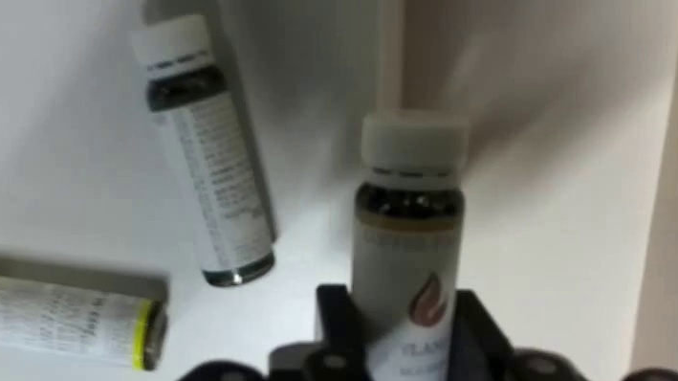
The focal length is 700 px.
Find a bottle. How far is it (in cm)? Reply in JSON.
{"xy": [408, 258], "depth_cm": 15.3}
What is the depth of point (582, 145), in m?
0.21
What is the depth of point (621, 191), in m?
0.21
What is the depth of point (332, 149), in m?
0.22
